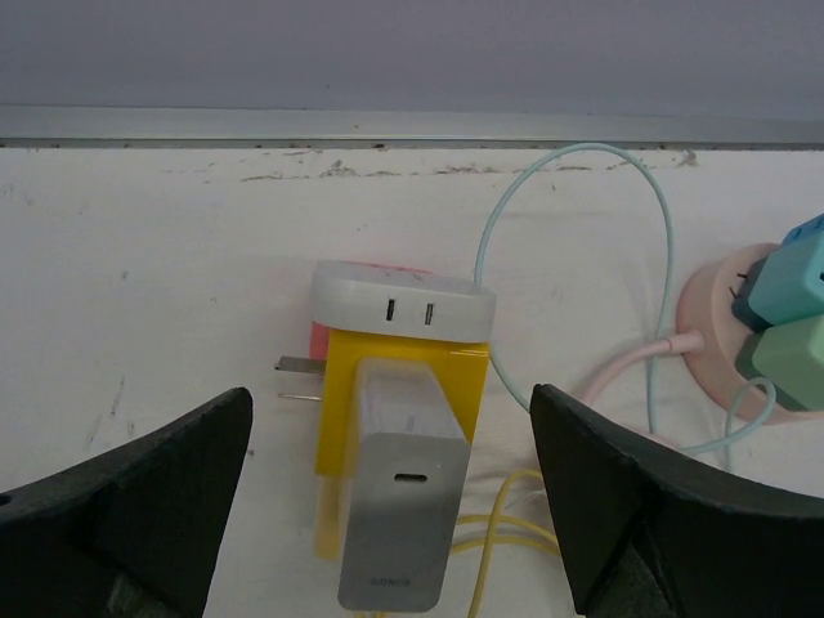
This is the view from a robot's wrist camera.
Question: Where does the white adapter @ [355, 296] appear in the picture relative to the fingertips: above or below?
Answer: above

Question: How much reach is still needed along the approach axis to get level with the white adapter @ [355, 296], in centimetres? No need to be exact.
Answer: 3 cm

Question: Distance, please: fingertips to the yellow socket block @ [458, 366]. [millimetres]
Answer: 37 mm

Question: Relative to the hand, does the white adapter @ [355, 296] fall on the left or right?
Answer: left

